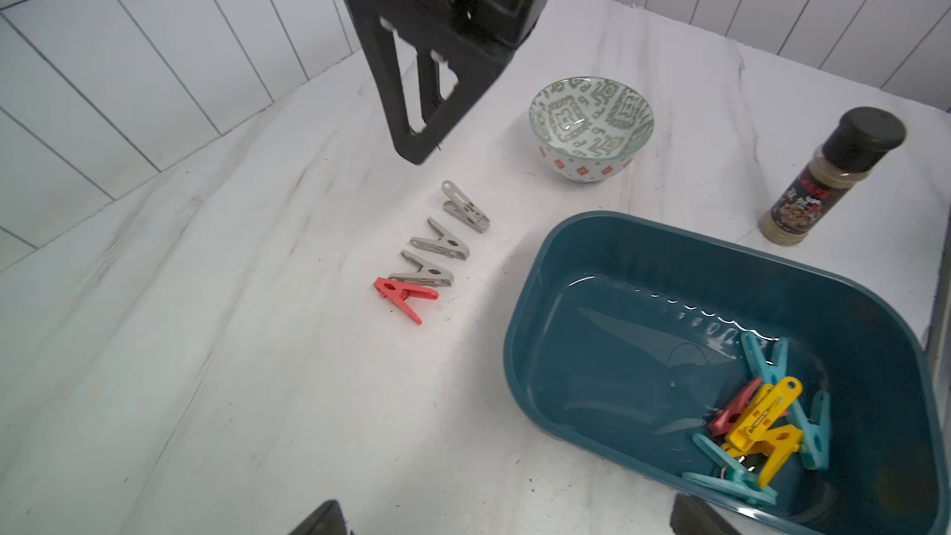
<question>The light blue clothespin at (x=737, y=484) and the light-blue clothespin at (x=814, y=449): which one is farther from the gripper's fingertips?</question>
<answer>the light-blue clothespin</answer>
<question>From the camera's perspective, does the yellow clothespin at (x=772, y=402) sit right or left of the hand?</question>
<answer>right</answer>
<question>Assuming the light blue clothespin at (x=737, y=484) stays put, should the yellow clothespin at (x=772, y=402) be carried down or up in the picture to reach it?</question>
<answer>down</answer>
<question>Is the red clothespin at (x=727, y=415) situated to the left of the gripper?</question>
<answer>no</answer>
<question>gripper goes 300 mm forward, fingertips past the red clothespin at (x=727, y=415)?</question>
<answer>yes</answer>
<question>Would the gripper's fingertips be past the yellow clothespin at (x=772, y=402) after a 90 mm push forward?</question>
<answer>no</answer>
